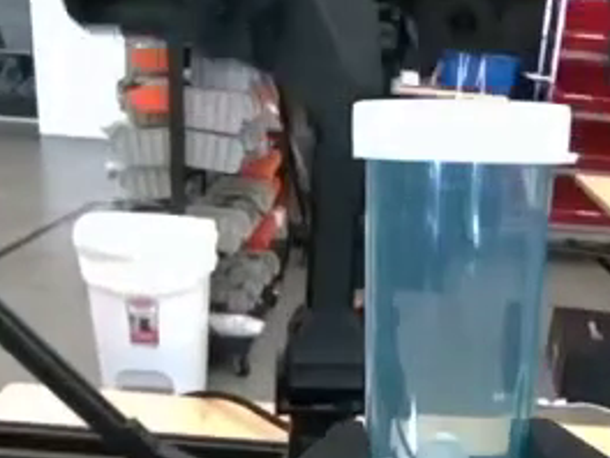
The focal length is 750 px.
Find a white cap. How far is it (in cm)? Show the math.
Location: (405, 130)
Opposite edges: (352, 128), (569, 134)
Apparent size = sqrt((569 - 352)**2 + (134 - 128)**2) = 217 px
Real size ~ 2.6 cm
Depth = focal length * real size / apparent size = 750 * 2.6 / 217 = 9.0 cm
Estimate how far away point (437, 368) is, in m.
0.09
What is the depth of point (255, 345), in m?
2.98
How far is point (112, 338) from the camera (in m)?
2.51
